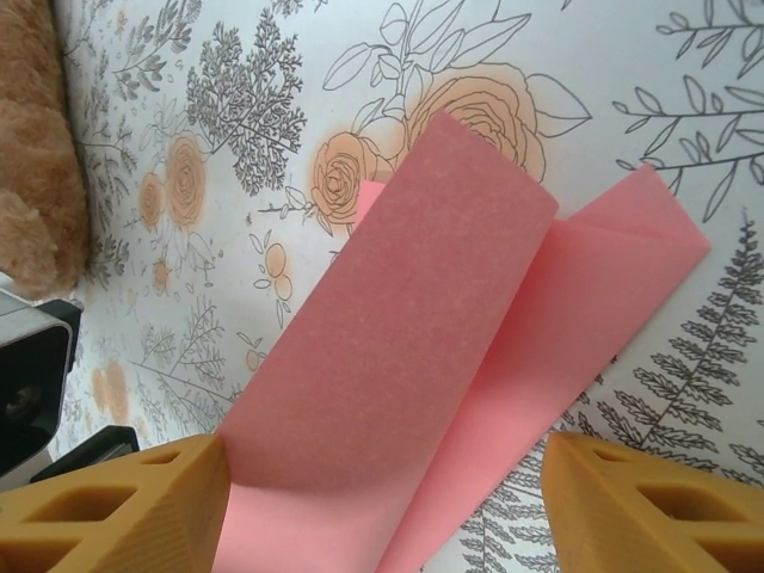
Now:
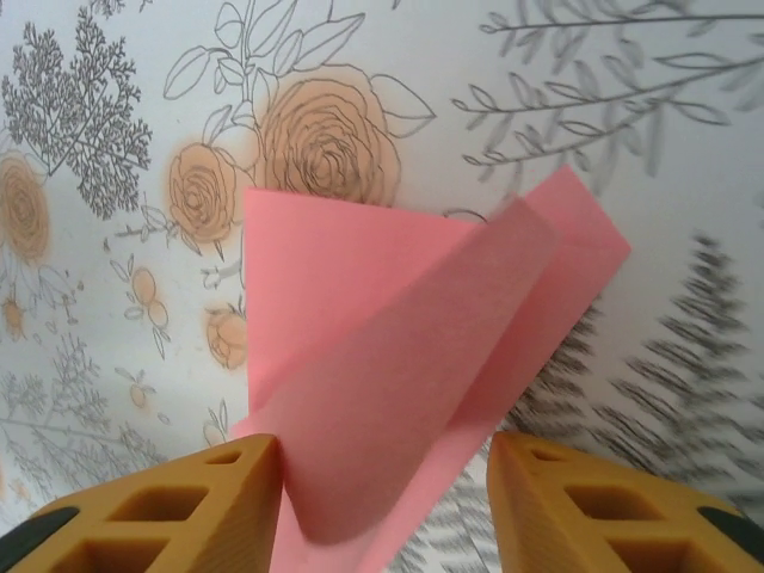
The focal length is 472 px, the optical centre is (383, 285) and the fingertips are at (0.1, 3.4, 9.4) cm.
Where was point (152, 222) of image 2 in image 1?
[292, 202]
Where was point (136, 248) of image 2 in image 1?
[275, 224]
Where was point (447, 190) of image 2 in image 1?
[592, 193]
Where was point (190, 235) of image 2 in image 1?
[325, 217]
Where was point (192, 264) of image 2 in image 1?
[323, 243]
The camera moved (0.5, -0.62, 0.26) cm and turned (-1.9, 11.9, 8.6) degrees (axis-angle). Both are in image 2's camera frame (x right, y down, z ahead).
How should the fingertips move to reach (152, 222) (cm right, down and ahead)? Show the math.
Match in image 1: (292, 202)
Lens distortion: small, but the shift is too small to rely on once the turn is undone
Depth by eye ≈ 13.9 cm
Right of the camera = (x - centre x) × depth / focal length = (152 - 383) × 13.9 / 472 = -6.8 cm
Down from the camera = (y - centre y) × depth / focal length = (222 - 285) × 13.9 / 472 = -1.9 cm
From the fingertips = (right, down, depth) - fingertips = (-6.8, -1.9, 13.9) - (0.1, 3.4, 9.4) = (-6.9, -5.3, 4.5) cm
Between the fingers? no
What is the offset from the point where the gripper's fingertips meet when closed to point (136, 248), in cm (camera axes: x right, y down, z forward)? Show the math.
Match in image 1: (275, 224)
Lens distortion: small
Without the rotation = (275, 224) rotated by (1.9, -11.9, -8.6) degrees = (155, 229)
Disparity in x = 155 - 136 = 19 px
Pixels from centre = 155 - 383 = -228 px
Depth = (focal length × move right - pixels from centre × move ahead) / disparity = (472 × 0.5 - (-228) × 0.26) / 19 = (236 - (-59.28)) / 19 = 295.28 / 19 = 15.5 cm
Right of the camera = (x - centre x) × depth / focal length = (136 - 383) × 15.5 / 472 = -8.1 cm
Down from the camera = (y - centre y) × depth / focal length = (248 - 285) × 15.5 / 472 = -1.2 cm
From the fingertips = (right, down, depth) - fingertips = (-8.1, -1.2, 15.5) - (0.1, 3.4, 9.4) = (-8.2, -4.6, 6.1) cm
Between the fingers? no
